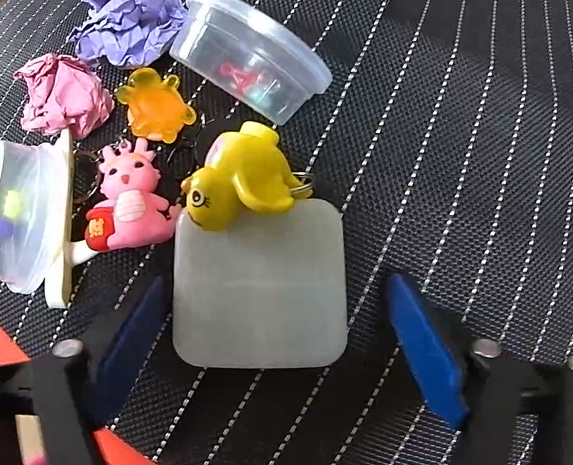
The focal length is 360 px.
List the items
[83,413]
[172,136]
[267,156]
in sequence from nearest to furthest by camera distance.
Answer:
[83,413], [267,156], [172,136]

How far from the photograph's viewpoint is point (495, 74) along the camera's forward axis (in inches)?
5.52

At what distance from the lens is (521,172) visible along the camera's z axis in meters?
0.131

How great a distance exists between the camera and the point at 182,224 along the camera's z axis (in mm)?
113

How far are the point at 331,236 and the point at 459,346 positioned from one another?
54 millimetres

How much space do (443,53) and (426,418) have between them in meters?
0.158

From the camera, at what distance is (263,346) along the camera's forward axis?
0.354 ft

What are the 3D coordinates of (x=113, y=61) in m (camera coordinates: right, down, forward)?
(-0.075, -0.072, 0.128)

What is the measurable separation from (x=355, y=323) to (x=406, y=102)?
0.307 feet

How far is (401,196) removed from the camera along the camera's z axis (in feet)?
0.428

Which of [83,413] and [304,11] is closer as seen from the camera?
[83,413]

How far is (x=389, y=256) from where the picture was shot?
0.414ft

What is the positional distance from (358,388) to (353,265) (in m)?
0.045

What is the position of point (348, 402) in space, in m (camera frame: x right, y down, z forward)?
(0.022, 0.061, 0.115)

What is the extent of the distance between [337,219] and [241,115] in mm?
62

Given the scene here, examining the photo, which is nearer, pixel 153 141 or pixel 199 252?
pixel 199 252

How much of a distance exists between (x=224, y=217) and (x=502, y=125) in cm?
12.7

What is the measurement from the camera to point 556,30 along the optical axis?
15.0cm

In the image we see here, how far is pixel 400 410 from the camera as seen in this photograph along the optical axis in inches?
4.48

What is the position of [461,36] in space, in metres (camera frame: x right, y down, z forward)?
(0.091, -0.097, 0.146)

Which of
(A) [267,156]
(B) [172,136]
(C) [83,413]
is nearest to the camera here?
(C) [83,413]

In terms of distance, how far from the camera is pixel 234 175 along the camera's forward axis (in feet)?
0.331

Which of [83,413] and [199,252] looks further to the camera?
[199,252]
